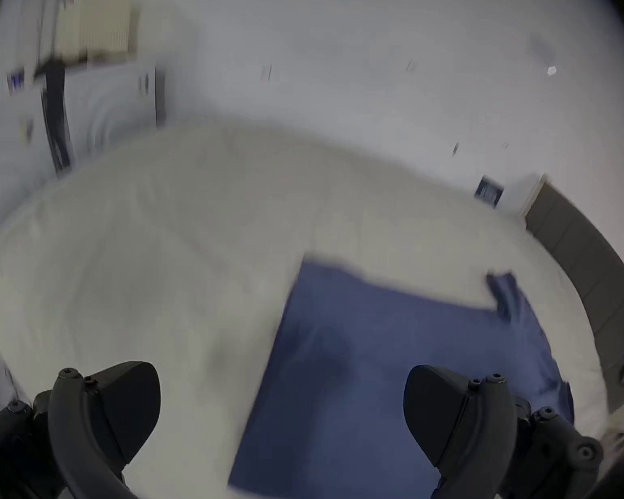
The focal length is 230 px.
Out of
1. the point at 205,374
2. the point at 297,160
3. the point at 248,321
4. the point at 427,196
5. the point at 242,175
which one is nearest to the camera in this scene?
the point at 205,374

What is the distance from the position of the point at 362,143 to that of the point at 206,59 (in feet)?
3.02

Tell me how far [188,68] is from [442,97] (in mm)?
1282

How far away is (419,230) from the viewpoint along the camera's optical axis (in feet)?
1.86

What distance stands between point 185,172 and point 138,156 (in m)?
0.24

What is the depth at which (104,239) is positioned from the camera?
302 millimetres

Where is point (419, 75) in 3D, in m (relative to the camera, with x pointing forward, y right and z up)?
(0.774, 0.506, 0.774)

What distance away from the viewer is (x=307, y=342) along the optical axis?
0.917 feet

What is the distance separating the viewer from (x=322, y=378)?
0.25 m

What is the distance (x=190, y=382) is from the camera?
0.670 ft

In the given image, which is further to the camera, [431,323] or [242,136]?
[242,136]

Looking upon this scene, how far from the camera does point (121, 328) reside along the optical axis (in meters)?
0.22

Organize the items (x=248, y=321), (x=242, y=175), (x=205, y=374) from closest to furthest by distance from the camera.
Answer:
(x=205, y=374)
(x=248, y=321)
(x=242, y=175)

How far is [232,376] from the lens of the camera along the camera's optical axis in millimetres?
225

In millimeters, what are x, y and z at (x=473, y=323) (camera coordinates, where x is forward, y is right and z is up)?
(371, 323, -142)

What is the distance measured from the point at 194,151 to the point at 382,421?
80.7 cm

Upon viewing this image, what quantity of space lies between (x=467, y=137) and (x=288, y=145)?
2.895ft

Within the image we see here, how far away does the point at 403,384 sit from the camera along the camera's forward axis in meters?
0.26

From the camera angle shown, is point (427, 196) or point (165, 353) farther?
point (427, 196)

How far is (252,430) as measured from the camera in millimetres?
186

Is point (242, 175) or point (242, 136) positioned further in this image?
point (242, 136)

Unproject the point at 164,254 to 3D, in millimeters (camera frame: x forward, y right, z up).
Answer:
(320, -237, -7)

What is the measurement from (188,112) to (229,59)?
0.39 meters
